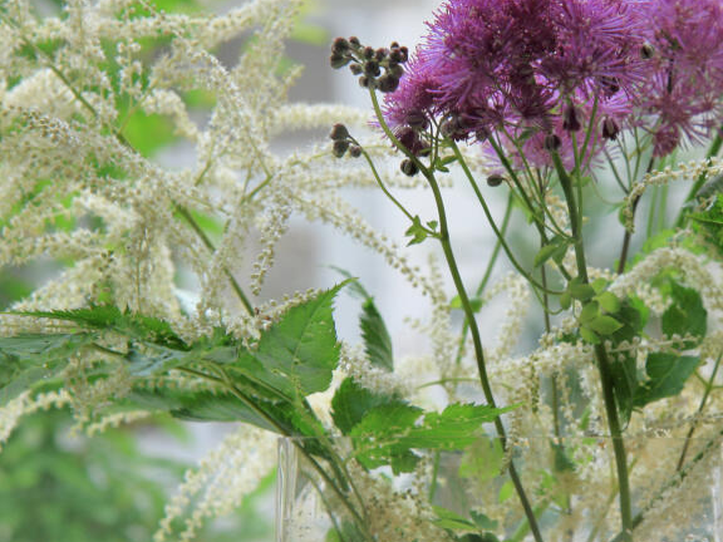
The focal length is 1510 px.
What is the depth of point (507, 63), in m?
0.48
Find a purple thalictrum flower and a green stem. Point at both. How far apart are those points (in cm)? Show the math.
Purple thalictrum flower: pixel (526, 63), depth: about 47.9 cm
Green stem: pixel (477, 334), depth: about 51.5 cm
Offset across the image: about 8.9 cm
Depth offset = 51.5 - 47.9 = 3.6 cm
Distance = sqrt(offset across the image^2 + depth offset^2) = sqrt(8.9^2 + 3.6^2) = 9.6 cm
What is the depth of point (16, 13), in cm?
54.9
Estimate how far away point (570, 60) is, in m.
0.48
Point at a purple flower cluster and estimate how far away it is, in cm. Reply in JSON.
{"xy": [613, 57], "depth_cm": 48.4}
